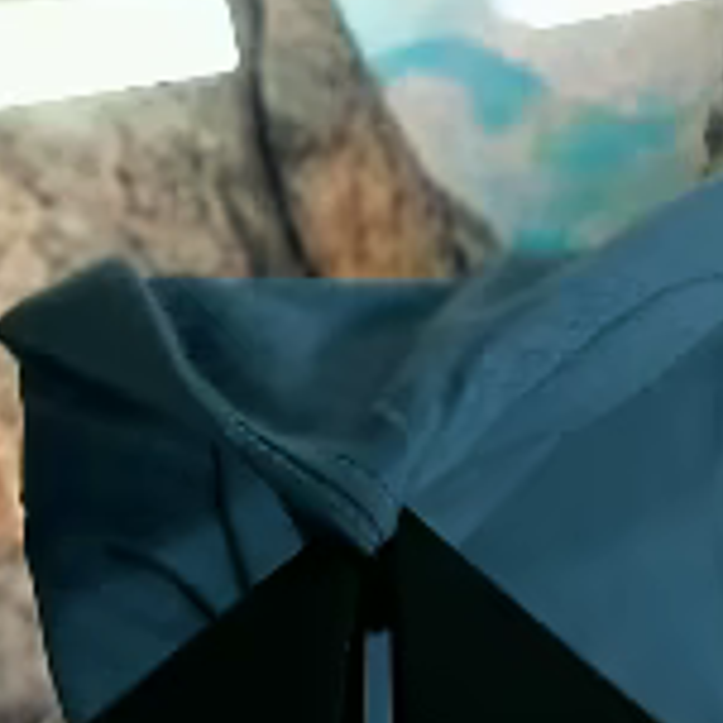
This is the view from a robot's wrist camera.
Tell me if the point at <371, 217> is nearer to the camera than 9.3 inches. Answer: No.
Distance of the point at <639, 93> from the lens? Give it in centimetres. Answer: Roughly 40.1 centimetres.
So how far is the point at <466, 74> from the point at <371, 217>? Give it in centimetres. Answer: Roughly 5.7 centimetres.
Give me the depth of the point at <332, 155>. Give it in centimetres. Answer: Roughly 32.3 centimetres.
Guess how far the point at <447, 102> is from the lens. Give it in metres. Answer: Roughly 0.347 metres.
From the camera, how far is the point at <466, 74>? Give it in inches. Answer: Roughly 13.8 inches.
